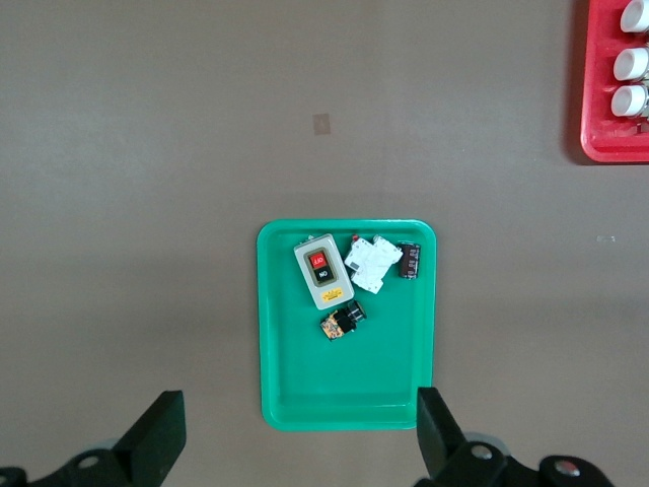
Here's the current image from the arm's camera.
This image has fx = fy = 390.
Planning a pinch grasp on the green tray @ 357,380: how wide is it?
about 0.267 m
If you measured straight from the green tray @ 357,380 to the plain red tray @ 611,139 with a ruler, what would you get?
about 0.538 m
